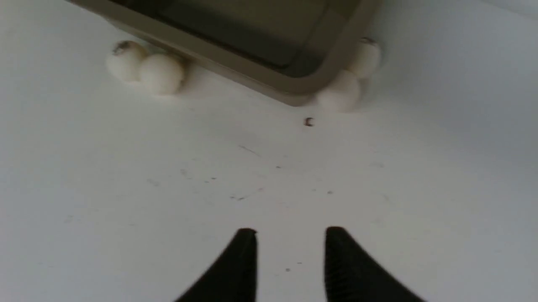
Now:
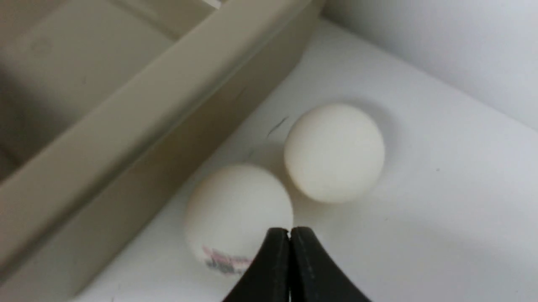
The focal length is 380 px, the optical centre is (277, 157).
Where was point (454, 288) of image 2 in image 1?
[445, 75]
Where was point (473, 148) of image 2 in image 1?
[446, 20]
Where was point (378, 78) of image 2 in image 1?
out of view
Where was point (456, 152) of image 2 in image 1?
[439, 23]
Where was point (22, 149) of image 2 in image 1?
[254, 59]
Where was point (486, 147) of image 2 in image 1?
[452, 19]
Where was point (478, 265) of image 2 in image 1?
[453, 66]
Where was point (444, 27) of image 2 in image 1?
out of view
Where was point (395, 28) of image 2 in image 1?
out of view
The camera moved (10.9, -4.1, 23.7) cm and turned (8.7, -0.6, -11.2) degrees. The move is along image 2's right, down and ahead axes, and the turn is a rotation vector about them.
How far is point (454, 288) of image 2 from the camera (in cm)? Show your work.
Match in image 1: (445, 75)
Lens distortion: small
Without the rotation = (445, 75) rotated by (-8.7, 0.6, 11.2) degrees = (454, 167)
Parallax in y = 167 − 288 = -121 px
Pixels from centre = 167 − 157 = 10 px
Depth = (focal length × move down − pixels from centre × move ahead) ÷ parallax = (380 × (-4.1) − 10 × 23.7) ÷ (-121) = (-1558 − 237) ÷ (-121) = -1795 ÷ (-121) = 14.8 cm
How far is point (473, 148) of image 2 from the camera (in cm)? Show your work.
Match in image 1: (446, 20)
Lens distortion: small
Without the rotation = (446, 20) rotated by (-8.7, 0.6, 11.2) degrees = (462, 116)
Parallax in y = 116 − 148 = -32 px
Pixels from centre = 116 − 157 = -41 px
Depth = (focal length × move down − pixels from centre × move ahead) ÷ parallax = (380 × (-4.1) − (-41) × 23.7) ÷ (-32) = (-1558 − (-971.7)) ÷ (-32) = -586.3 ÷ (-32) = 18.3 cm
